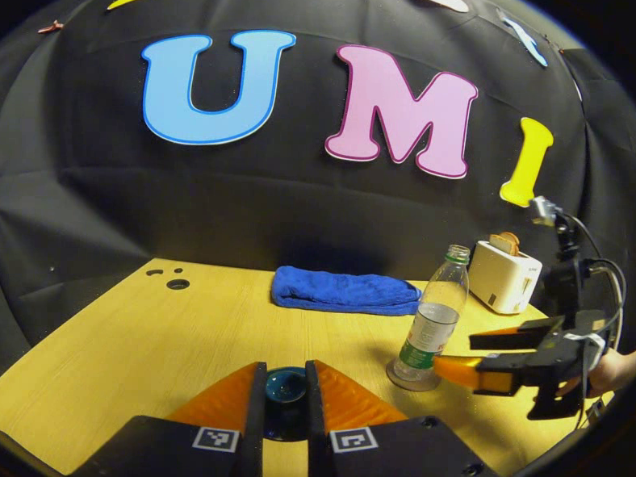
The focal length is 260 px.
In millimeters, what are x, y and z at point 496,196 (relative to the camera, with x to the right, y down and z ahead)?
(504, -135, 596)

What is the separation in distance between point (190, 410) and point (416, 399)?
345 mm

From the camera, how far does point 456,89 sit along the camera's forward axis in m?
0.46

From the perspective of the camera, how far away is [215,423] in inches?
2.43

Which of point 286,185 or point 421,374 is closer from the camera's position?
point 421,374

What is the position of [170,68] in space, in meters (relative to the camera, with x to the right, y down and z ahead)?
(-0.294, -0.422, 0.375)

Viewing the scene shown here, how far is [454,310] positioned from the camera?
28.2cm

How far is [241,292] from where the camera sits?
571 millimetres

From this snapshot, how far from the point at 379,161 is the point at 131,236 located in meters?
0.67

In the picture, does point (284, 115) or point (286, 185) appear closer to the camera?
point (284, 115)

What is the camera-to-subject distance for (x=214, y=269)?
0.67m

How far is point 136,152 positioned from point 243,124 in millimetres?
262

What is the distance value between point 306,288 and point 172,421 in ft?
1.73

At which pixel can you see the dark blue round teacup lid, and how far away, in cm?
(286,387), 10.1 cm

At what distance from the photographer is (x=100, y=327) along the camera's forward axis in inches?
12.44

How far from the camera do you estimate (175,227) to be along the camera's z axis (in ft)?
1.93

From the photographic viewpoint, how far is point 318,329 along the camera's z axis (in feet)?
1.53

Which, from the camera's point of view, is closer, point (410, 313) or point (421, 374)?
point (421, 374)
